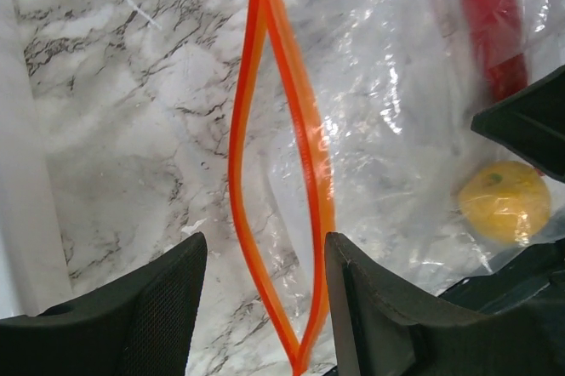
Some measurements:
> Relative to my gripper, is the orange fruit at (504, 197) on the left or the right?
Right.
> If the end effector travels 5 cm straight along where it's pointed, does it stop short of the orange fruit at (504, 197)?
Yep.
